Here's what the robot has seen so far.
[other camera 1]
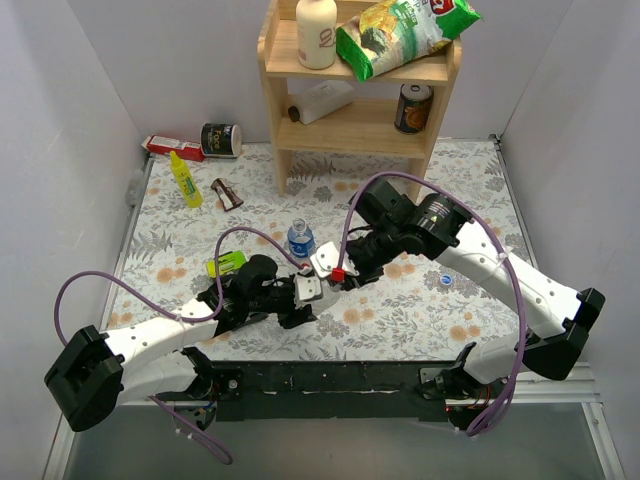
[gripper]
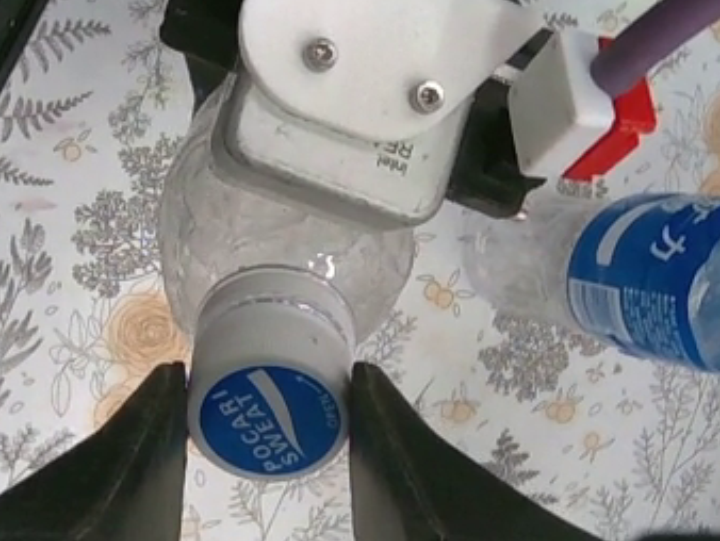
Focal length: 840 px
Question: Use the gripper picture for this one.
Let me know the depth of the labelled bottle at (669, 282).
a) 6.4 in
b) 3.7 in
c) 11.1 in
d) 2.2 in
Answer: c

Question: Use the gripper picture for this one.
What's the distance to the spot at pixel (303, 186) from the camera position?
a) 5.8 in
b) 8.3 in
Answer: a

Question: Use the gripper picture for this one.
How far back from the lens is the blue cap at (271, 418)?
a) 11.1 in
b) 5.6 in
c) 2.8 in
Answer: b

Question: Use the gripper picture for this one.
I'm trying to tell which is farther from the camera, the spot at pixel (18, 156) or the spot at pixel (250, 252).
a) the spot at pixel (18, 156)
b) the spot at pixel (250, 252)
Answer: a

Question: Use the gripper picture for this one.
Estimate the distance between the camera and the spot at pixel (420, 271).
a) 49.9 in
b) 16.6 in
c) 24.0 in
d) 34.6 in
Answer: b

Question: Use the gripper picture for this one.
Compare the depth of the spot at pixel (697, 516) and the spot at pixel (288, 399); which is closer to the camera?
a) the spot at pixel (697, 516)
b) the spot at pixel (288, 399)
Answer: b

